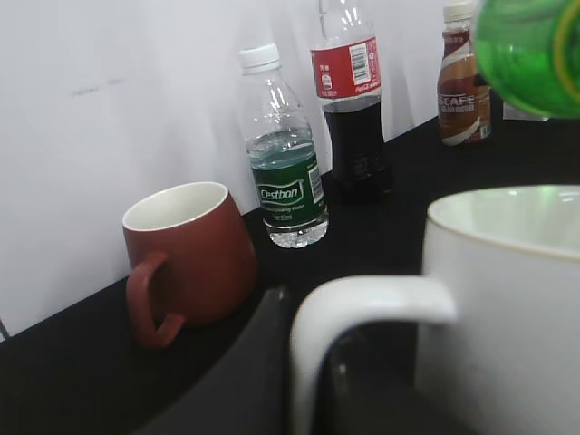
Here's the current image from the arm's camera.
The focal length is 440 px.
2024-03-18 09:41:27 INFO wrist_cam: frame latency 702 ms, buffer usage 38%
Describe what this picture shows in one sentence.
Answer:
Two mugs, one reddish-brown and one white, sit on a dark surface with several drink bottles, while a bright green object pokes in at the upper right.
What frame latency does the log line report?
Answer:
The log line reports a frame latency of 702 ms.
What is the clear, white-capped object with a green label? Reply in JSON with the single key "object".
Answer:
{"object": "water bottle"}
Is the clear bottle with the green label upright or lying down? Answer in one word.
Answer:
Upright
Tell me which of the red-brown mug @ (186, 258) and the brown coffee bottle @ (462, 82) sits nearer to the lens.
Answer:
The red-brown mug is nearer the lens.
